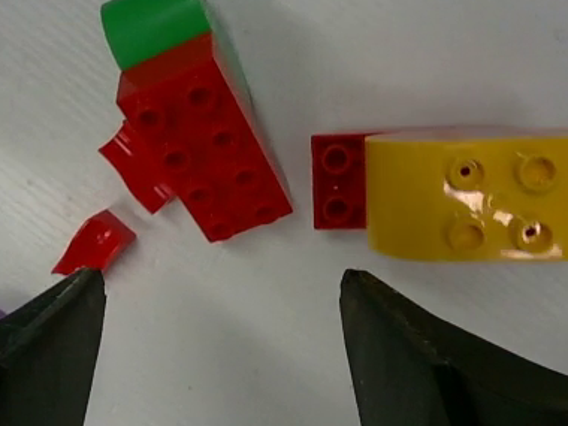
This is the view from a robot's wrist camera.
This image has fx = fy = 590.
Would you say the curved yellow brick at (489,196) lies more than 30 centimetres from where the camera is? -> no
please estimate depth for the spot at pixel (178,319) -> 22.7 centimetres
how far the small dark red brick at (340,180) from the curved yellow brick at (489,196) -> 5.2 centimetres
Where along the depth axis is the small dark red brick at (340,180), counting from the camera? -> 19.1 centimetres
From where this photo was taken, how far away is the spot at pixel (15,287)? -> 23.0 centimetres
What's the camera's distance to the spot at pixel (154,238)? -> 22.1 centimetres
